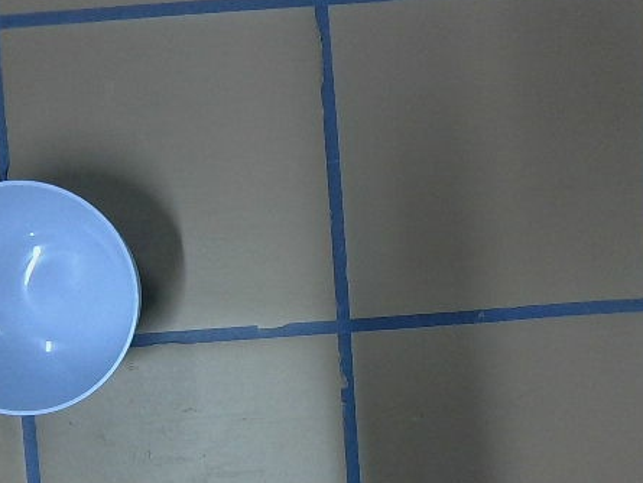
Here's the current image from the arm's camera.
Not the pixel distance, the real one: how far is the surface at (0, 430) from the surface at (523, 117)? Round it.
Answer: 46 centimetres
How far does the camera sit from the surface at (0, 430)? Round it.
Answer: 50 centimetres
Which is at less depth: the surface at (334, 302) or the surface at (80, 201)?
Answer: the surface at (80, 201)
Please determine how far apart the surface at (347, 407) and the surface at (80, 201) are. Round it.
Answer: 24 centimetres
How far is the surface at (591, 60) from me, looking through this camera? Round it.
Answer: 51 centimetres
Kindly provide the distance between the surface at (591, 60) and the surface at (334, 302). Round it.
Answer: 26 centimetres
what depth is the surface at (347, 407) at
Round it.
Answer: 50 centimetres
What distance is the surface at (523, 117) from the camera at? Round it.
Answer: 51 centimetres
